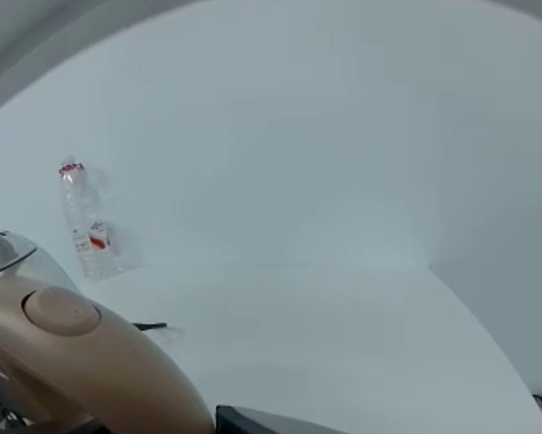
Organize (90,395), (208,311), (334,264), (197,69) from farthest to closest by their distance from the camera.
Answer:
(334,264) → (197,69) → (208,311) → (90,395)

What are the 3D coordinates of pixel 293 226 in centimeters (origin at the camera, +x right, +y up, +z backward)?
(4.4, -1.8, -50.3)

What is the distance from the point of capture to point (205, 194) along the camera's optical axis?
19.58 inches

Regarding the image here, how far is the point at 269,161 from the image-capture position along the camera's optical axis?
0.478m

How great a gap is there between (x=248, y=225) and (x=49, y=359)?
46.6cm

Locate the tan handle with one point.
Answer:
(130, 382)

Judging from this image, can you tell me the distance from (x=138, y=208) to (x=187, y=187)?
130mm

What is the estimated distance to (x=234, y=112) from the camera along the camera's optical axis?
0.460 m

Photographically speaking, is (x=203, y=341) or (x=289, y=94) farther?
(x=289, y=94)

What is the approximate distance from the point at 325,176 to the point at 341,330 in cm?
26.4

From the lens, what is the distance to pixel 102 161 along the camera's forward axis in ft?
1.595

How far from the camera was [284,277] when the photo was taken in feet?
1.538

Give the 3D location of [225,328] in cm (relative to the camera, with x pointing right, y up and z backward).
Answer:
(-6.1, -16.3, -33.9)

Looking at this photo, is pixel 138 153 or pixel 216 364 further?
pixel 138 153

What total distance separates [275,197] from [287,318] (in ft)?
0.749

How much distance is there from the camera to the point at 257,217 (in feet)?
1.651

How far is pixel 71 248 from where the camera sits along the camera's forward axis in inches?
21.26

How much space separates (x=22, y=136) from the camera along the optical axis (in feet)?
1.546
